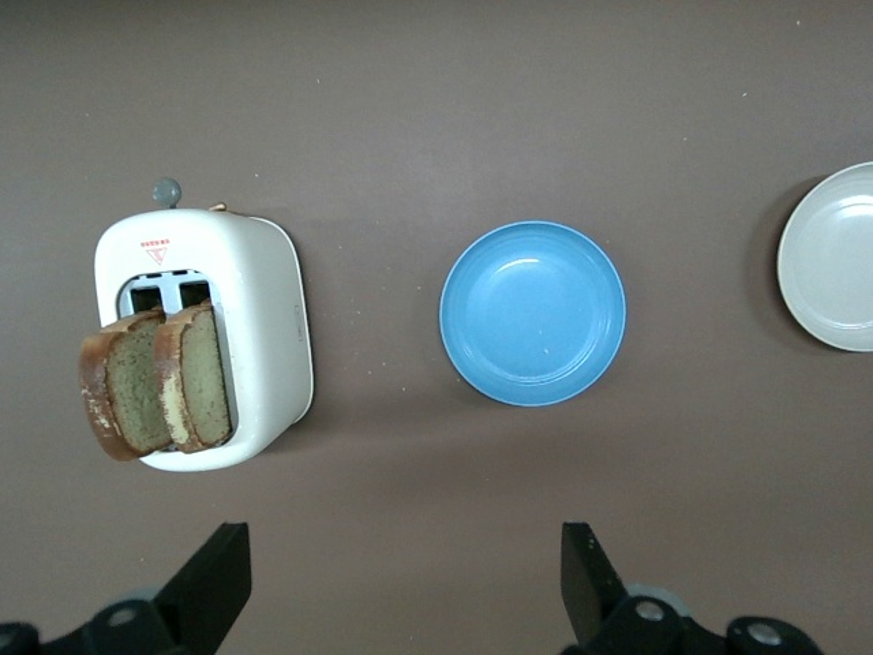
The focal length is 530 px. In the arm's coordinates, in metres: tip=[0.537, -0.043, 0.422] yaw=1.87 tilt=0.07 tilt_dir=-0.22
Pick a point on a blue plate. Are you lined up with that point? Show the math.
Blue plate: at (534, 315)
Where the gripper would land: (445, 334)
Error right in the image ≈ 0.097 m
Error up in the image ≈ 0.016 m
Image right, in the arm's axes = (cos(yaw), sin(yaw)) = (cos(1.87), sin(1.87)) = (-0.295, 0.956)
Image up, in the arm's axes = (-sin(yaw), cos(yaw)) = (-0.956, -0.295)
Move = error right × image right + error up × image up = 0.097 × (-0.295, 0.956) + 0.016 × (-0.956, -0.295) = (-0.044, 0.088) m
Goal = tip + move = (0.537, -0.043) + (-0.044, 0.088) = (0.493, 0.045) m
Distance to move = √((-0.044)² + 0.088²) = 0.098 m
Lined up (within 0.02 m)? 0.098 ≥ 0.02, so no
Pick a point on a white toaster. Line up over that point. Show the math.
White toaster: at (261, 343)
Where the gripper would land: (445, 334)
Error right in the image ≈ -0.154 m
Error up in the image ≈ 0.013 m
Image right, in the arm's axes = (cos(yaw), sin(yaw)) = (cos(1.87), sin(1.87)) = (-0.295, 0.956)
Image up, in the arm's axes = (-sin(yaw), cos(yaw)) = (-0.956, -0.295)
Move = error right × image right + error up × image up = -0.154 × (-0.295, 0.956) + 0.013 × (-0.956, -0.295) = (0.033, -0.151) m
Goal = tip + move = (0.537, -0.043) + (0.033, -0.151) = (0.570, -0.194) m
Distance to move = √(0.033² + (-0.151)²) = 0.155 m
Lined up before the move (within 0.02 m)? 0.155 ≥ 0.02, so no
